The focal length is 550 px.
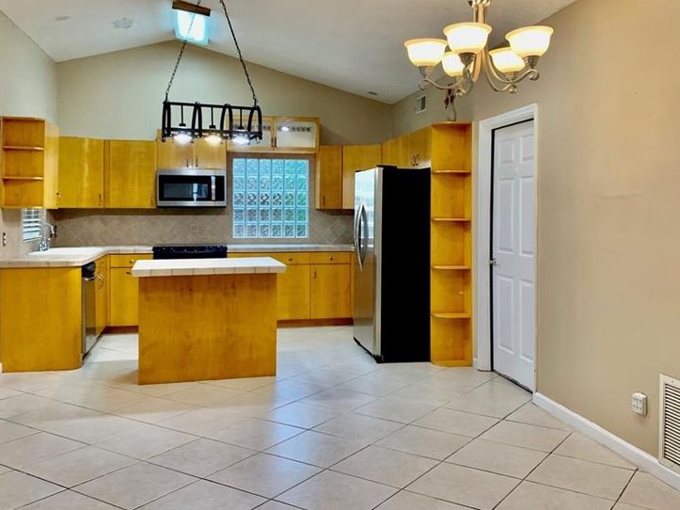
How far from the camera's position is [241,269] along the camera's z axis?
4364 millimetres

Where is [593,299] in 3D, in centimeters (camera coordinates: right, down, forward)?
(153, 27, 331)

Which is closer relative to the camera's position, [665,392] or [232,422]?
[665,392]

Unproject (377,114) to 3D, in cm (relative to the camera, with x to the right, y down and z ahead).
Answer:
(49, -182, 705)

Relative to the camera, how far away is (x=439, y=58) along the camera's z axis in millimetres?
2372

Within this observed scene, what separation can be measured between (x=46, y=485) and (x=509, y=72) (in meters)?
2.92

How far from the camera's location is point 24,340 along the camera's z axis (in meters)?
4.74

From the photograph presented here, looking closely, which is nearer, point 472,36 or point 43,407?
point 472,36

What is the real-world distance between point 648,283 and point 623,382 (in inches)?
23.7

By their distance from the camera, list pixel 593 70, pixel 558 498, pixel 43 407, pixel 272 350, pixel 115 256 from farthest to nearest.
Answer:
pixel 115 256, pixel 272 350, pixel 43 407, pixel 593 70, pixel 558 498

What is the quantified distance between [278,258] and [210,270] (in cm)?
221

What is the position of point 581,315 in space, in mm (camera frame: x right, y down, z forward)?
(1507, 375, 3440)

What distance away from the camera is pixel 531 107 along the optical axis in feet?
12.7

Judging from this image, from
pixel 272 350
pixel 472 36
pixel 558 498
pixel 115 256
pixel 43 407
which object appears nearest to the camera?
pixel 472 36

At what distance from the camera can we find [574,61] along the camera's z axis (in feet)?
11.1

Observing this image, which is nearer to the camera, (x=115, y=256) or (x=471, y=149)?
(x=471, y=149)

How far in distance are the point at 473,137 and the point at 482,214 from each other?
679 mm

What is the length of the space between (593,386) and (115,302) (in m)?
4.88

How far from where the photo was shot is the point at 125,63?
21.0 feet

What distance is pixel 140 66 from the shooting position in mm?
6425

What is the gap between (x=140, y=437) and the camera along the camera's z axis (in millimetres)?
3380

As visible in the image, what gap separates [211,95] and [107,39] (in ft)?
4.10

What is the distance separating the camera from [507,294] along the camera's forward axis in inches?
179
